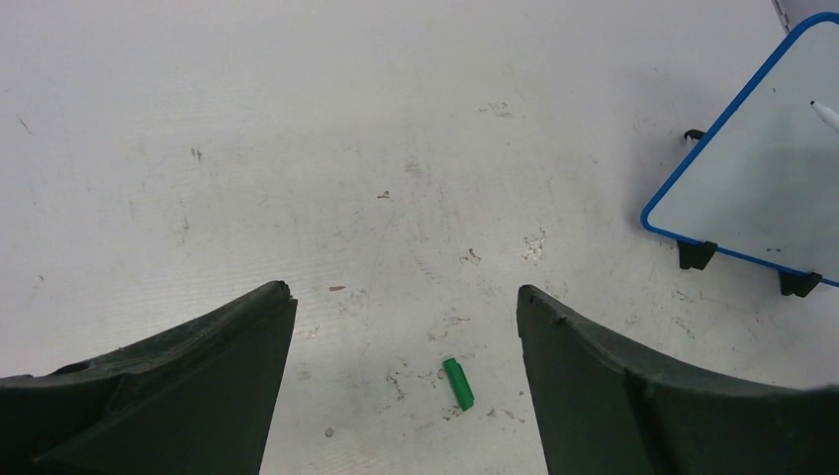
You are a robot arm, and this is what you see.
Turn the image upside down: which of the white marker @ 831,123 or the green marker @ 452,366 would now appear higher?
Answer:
the green marker
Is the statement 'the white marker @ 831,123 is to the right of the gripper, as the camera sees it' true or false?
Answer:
true
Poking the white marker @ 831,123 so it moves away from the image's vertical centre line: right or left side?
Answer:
left
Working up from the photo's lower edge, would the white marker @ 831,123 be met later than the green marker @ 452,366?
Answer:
yes
